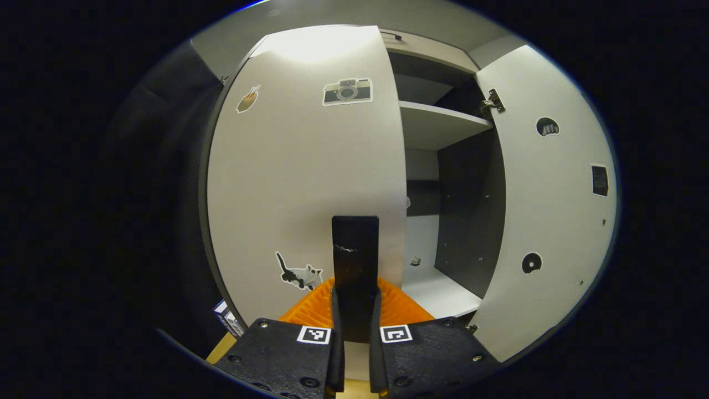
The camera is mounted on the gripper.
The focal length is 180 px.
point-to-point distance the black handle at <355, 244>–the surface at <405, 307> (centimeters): 5.9
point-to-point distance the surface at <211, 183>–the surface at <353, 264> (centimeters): 20.8
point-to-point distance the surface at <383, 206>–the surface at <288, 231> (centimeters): 9.5
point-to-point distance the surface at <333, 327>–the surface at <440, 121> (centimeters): 37.2
